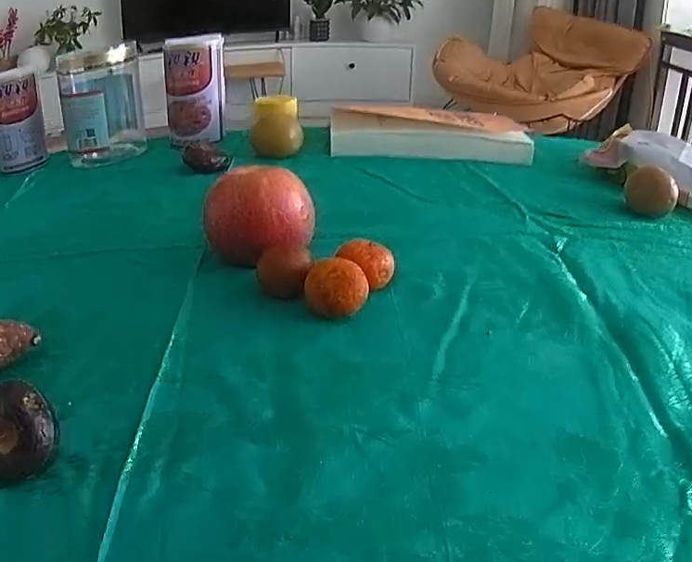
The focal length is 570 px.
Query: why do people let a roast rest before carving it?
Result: resting helps the meat hold on to its juices when it's cut.
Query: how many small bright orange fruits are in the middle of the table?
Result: two
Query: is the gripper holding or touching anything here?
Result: no, nothing in view
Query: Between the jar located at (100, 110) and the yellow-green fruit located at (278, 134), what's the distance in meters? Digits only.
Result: 0.198
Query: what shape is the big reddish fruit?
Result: it's roundish, like a slightly squashed ball.
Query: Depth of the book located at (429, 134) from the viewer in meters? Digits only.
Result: 0.584
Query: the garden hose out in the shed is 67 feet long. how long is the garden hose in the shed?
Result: 67 feet
